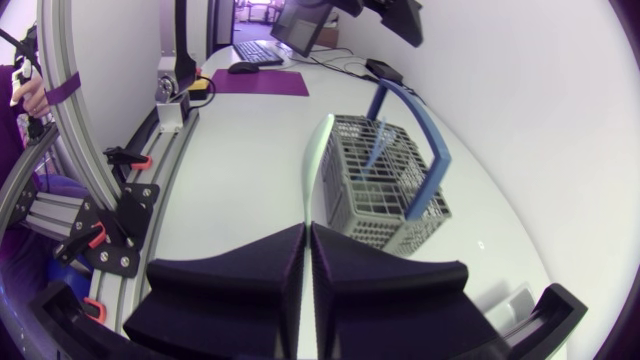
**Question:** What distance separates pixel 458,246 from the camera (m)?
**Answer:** 0.367

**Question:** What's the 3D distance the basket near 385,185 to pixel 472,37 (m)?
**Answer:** 0.801

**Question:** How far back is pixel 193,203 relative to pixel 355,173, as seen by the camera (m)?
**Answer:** 0.046

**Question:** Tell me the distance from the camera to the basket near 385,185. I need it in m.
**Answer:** 0.281

